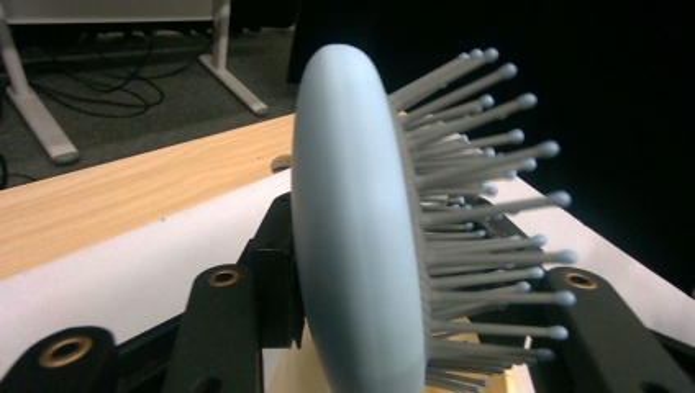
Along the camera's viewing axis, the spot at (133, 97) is 1405 mm out.
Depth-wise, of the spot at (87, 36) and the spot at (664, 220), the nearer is the spot at (664, 220).
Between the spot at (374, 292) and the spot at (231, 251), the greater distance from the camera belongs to the spot at (231, 251).
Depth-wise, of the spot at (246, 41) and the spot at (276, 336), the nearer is the spot at (276, 336).
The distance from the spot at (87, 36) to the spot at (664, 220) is 2090 mm.
